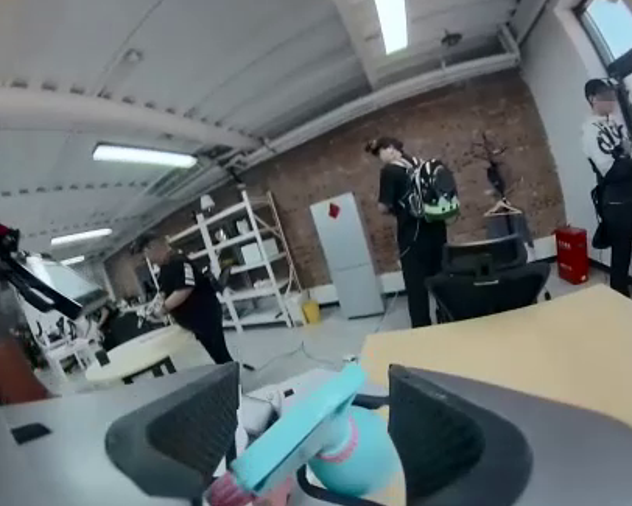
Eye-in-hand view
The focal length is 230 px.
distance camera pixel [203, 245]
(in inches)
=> Roughly 164.0 in.
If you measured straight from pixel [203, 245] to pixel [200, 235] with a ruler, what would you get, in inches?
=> Just about 7.4 in.
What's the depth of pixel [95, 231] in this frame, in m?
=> Close to 3.426 m.
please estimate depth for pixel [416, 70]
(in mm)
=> Approximately 2466 mm.
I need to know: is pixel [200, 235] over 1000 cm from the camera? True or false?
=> False
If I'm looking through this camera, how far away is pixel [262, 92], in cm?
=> Depth: 225.8 cm.
